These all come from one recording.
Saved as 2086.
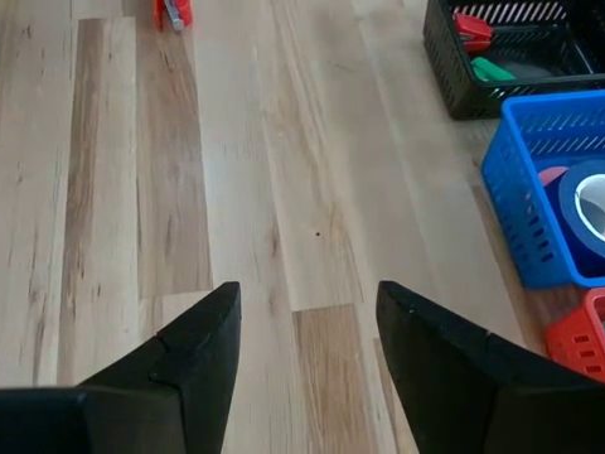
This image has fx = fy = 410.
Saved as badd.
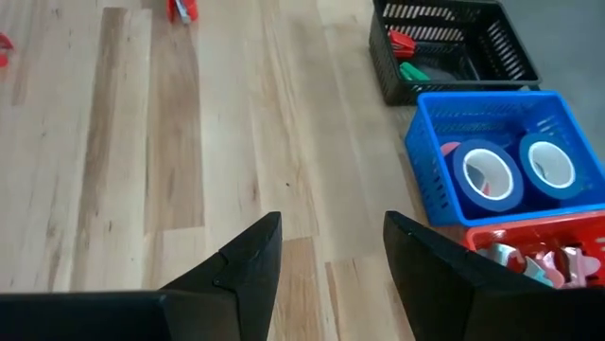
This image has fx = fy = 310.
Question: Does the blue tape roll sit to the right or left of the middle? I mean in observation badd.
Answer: right

